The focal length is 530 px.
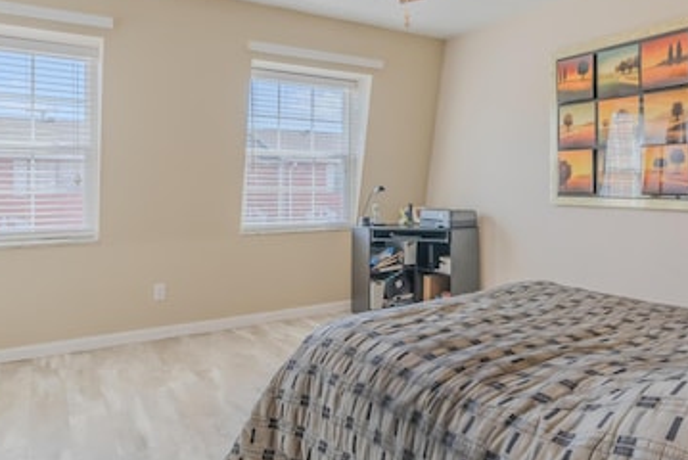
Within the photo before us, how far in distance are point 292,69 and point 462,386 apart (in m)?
3.60

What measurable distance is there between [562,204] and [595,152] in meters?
0.46

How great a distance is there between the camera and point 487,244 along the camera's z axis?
14.8 feet

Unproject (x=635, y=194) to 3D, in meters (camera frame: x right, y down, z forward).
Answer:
(1.89, -0.23, 3.24)

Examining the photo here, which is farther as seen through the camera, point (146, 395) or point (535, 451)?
point (146, 395)

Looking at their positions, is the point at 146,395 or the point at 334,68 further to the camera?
the point at 334,68

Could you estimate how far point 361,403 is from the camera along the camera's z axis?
69.4 inches

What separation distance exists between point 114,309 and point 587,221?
3422 millimetres

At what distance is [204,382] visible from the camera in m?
3.29

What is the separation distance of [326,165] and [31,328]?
2.49 m

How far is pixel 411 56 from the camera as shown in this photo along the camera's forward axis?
4.82 m

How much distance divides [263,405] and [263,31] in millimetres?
2990

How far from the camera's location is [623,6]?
10.6 feet

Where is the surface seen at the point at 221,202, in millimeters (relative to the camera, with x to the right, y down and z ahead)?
(-936, -232, 4326)

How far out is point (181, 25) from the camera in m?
3.88

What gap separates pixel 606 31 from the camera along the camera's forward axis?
3365mm

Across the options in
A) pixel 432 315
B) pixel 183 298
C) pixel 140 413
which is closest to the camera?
pixel 432 315

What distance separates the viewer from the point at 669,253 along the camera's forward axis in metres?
3.09

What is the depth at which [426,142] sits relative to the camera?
5120mm

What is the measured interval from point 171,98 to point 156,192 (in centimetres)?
69

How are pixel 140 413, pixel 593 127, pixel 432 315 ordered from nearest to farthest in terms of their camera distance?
pixel 432 315
pixel 140 413
pixel 593 127

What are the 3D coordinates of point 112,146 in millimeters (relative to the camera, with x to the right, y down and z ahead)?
(-1568, -588, 3852)
